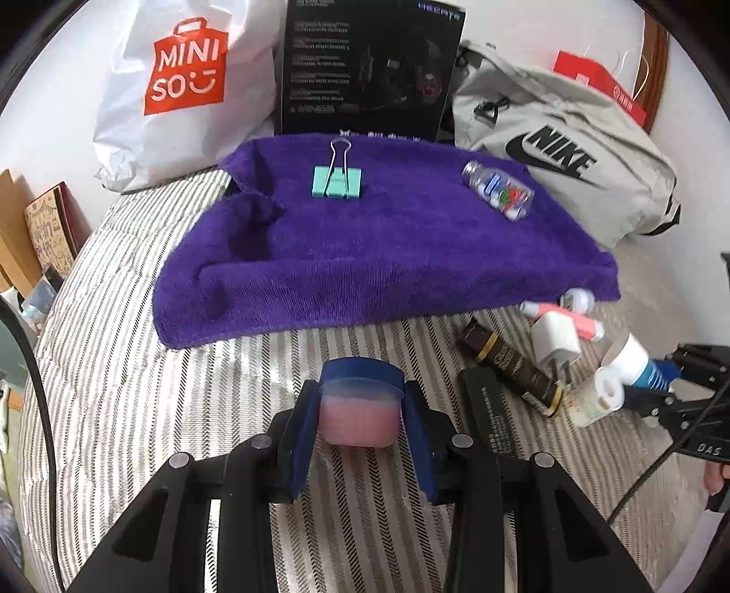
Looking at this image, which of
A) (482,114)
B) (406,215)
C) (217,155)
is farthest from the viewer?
(482,114)

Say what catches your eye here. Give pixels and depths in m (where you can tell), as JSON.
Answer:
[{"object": "Miniso bag", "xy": [183, 87]}, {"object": "black box", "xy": [370, 69]}, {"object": "green binder clip", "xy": [338, 181], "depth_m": 0.222}, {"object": "grey Nike bag", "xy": [561, 151], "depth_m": 0.237}, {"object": "clear pill bottle", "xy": [500, 189]}, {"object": "purple towel", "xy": [365, 256]}]

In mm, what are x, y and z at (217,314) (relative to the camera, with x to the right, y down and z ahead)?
(-74, -1, 132)

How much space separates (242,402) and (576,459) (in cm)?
19.3

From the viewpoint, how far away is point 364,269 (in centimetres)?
13.4

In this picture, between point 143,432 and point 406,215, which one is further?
point 406,215

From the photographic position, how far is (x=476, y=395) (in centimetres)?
12.9

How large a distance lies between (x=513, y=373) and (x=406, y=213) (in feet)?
0.504

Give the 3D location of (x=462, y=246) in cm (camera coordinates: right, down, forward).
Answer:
(8.0, -5.6, 20.7)

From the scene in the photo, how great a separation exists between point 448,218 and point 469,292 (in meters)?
0.104

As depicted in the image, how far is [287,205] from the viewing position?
21.4cm

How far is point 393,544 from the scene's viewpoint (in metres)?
0.091

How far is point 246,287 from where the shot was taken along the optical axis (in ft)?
0.418

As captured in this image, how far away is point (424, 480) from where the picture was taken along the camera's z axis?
0.072m

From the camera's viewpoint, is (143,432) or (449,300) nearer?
(143,432)

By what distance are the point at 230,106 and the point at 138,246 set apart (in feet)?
0.542

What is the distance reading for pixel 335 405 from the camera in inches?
4.11

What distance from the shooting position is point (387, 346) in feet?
0.501
